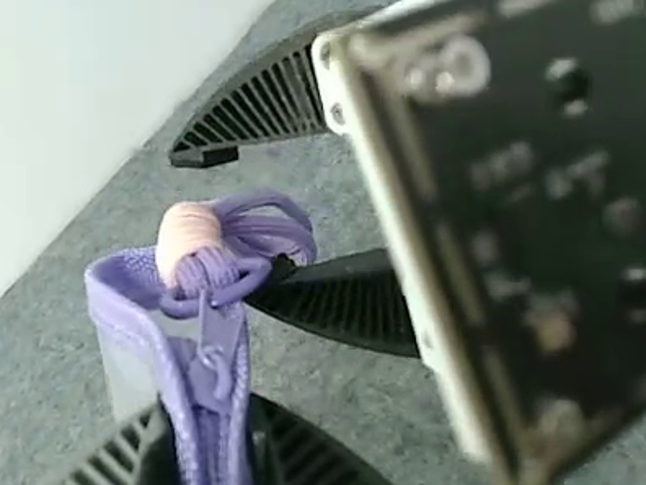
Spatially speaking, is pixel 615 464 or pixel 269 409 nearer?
pixel 269 409

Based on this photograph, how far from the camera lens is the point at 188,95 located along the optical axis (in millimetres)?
568

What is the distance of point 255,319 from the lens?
405 mm

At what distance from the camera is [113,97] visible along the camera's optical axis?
526 millimetres

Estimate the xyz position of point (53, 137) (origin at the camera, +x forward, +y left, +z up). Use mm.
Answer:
(504, 188, 73)

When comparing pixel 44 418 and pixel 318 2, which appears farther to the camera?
pixel 318 2

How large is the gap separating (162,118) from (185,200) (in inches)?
3.84

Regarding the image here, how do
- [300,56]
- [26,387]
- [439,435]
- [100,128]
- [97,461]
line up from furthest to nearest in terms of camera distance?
[100,128] → [26,387] → [439,435] → [300,56] → [97,461]

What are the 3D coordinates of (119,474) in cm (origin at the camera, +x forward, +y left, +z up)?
(10.2, 2.9, -3.3)

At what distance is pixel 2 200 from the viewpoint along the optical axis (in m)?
0.493

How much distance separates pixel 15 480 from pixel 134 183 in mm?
223

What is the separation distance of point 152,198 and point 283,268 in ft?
1.159

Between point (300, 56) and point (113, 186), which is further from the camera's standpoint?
point (113, 186)

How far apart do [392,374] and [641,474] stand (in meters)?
0.111

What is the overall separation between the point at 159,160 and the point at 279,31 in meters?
0.134

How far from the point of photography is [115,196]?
528 millimetres

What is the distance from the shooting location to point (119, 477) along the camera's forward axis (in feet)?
0.333

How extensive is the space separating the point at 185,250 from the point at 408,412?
214 millimetres

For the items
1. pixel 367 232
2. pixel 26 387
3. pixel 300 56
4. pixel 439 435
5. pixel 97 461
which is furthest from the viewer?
pixel 26 387

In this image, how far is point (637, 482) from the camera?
0.931 ft

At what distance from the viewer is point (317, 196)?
44.2cm

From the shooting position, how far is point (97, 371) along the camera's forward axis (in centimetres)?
42.9

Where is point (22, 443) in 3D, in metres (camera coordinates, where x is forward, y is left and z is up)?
(0.418, 0.179, -0.119)
